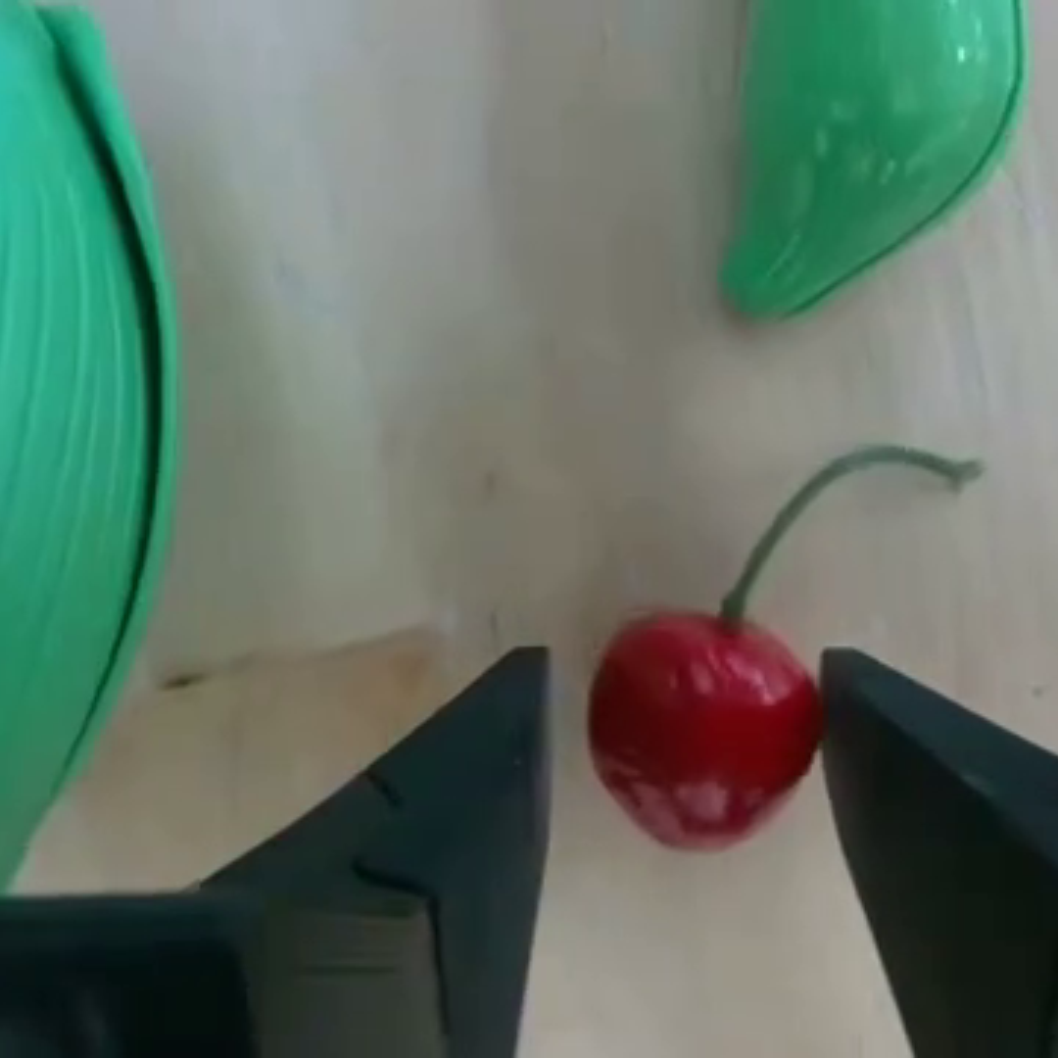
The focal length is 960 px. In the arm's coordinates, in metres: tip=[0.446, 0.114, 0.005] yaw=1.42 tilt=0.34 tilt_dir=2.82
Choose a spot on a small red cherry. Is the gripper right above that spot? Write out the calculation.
Small red cherry: at (703, 730)
Where the gripper would land: (713, 693)
Offset right in the image ≈ -0.003 m
Offset up in the image ≈ -0.003 m
Image right, in the arm's axes = (cos(yaw), sin(yaw)) = (cos(1.42), sin(1.42)) = (0.150, 0.989)
Image up, in the arm's axes = (-sin(yaw), cos(yaw)) = (-0.989, 0.150)
Move = offset right × image right + offset up × image up = -0.003 × (0.150, 0.989) + (-0.003) × (-0.989, 0.150) = (0.003, -0.003) m
Goal = tip + move = (0.446, 0.114) + (0.003, -0.003) = (0.449, 0.111) m
Distance to move = √(0.003² + (-0.003)²) = 0.004 m
Lined up (within 0.02 m)? 0.004 < 0.02, so yes
